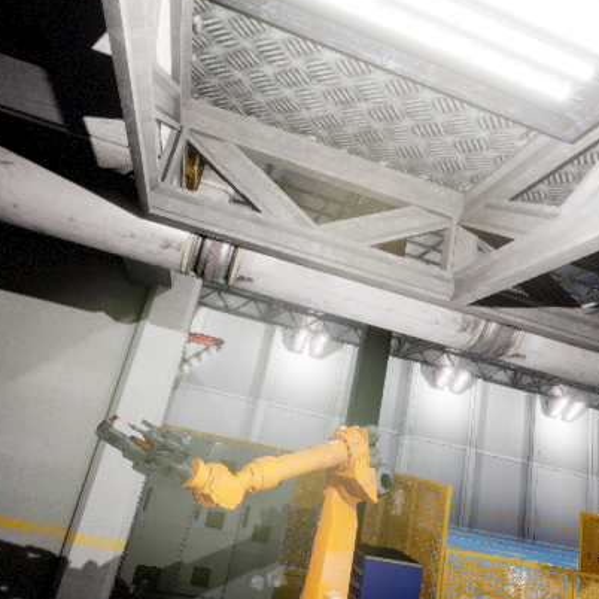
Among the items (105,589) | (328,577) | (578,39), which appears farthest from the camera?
(105,589)

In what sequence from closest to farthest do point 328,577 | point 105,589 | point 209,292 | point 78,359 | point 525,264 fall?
point 525,264 → point 328,577 → point 105,589 → point 78,359 → point 209,292

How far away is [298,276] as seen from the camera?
119 inches

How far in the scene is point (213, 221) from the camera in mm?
2827

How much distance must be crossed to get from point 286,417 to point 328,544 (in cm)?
2126

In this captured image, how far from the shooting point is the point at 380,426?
25.2 m

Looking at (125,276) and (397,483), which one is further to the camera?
(397,483)

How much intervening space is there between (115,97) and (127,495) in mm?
4196

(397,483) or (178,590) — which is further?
(397,483)

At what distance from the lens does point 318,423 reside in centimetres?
2448

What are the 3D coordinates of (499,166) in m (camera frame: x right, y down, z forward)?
(1.24, -0.82, 2.85)

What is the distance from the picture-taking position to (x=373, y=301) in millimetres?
3106

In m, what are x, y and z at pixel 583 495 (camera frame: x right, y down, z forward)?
(16.45, 11.29, 26.97)

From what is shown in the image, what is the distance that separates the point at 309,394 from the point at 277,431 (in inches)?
95.5

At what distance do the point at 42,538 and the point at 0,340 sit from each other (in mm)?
2132

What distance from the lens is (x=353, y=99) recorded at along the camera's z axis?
262 cm

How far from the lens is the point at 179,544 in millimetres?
6629

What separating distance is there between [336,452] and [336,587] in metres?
0.96

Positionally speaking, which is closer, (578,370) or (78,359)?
(578,370)

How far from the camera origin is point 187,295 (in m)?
5.80

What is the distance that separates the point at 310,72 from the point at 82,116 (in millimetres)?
1284

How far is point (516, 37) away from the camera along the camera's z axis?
166cm

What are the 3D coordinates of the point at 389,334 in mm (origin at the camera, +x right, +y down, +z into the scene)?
(1574, 594, 8155)
